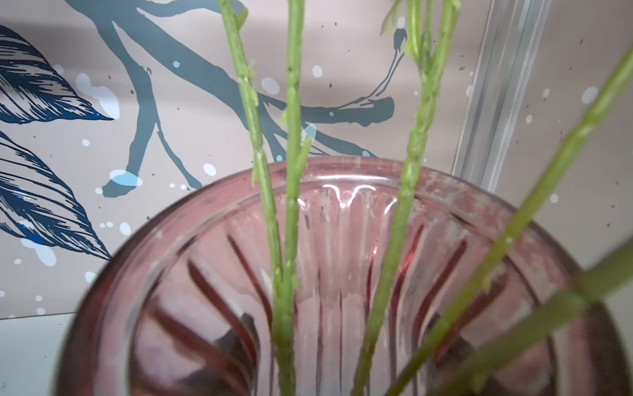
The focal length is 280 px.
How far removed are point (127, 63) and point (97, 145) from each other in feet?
0.286

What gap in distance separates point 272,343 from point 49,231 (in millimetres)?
376

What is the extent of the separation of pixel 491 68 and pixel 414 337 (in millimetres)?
307

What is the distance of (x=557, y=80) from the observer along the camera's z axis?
0.747 ft

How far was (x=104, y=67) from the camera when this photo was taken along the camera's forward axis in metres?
0.275

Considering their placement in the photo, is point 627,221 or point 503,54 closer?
point 627,221

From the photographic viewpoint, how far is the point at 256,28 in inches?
10.54

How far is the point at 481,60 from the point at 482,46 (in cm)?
1.3

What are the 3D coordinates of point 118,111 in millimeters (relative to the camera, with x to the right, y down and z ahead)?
(-198, -83, 292)

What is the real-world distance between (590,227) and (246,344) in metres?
0.272

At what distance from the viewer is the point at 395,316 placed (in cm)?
9.3

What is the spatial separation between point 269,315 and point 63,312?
1.349ft

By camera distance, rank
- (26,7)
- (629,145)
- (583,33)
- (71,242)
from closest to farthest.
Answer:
1. (629,145)
2. (583,33)
3. (26,7)
4. (71,242)

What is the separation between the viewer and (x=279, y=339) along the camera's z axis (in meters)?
0.087

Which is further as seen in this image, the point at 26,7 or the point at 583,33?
the point at 26,7

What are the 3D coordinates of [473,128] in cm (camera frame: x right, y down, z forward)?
(18.9, -7.9, 31.1)

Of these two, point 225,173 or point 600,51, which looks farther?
point 225,173

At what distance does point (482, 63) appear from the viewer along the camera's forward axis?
28.4cm

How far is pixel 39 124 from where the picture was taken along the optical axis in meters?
0.292

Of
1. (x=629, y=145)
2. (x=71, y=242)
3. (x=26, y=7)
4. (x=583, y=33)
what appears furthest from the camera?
(x=71, y=242)

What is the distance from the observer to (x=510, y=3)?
9.79 inches

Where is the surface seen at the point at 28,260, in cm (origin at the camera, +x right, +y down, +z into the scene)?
(-31.9, 6.2, 34.6)

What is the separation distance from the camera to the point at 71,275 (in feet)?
1.177
